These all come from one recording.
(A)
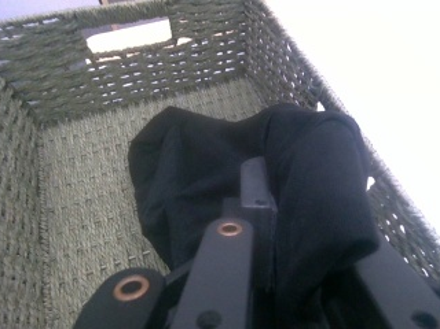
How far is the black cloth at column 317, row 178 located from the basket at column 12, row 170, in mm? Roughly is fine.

268

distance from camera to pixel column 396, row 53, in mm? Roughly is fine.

409

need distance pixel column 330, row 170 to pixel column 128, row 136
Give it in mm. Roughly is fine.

291

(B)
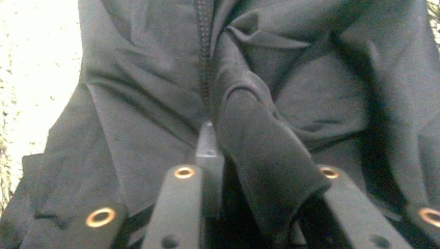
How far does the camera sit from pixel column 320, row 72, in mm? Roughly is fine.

128

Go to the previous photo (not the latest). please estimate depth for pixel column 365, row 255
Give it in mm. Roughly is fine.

61

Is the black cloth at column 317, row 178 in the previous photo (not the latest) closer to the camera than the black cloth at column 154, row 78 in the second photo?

yes

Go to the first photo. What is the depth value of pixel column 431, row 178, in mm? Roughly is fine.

299

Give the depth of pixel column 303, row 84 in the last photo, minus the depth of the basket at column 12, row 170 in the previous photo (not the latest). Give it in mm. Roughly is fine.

-133

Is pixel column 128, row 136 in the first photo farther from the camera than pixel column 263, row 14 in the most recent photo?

yes

